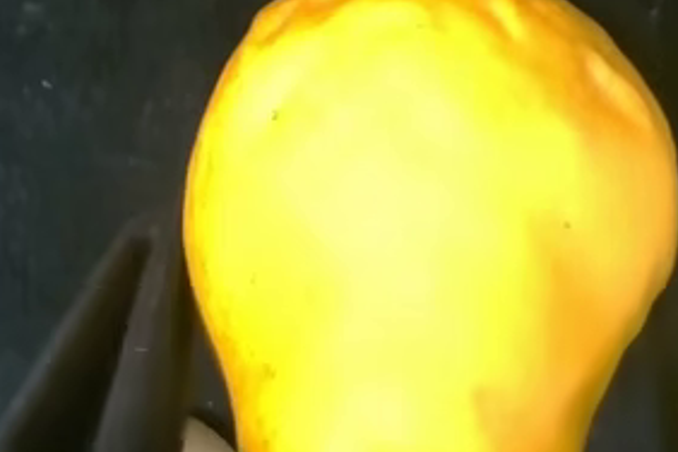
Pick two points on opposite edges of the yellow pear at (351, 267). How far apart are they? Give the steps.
True span: about 6.1 cm
Edges: (186, 192), (608, 386)
Apparent span = sqrt((608 - 186)^2 + (386 - 192)^2) = 464 px
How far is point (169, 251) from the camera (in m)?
0.117
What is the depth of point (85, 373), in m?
0.099
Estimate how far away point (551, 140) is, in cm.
9.3
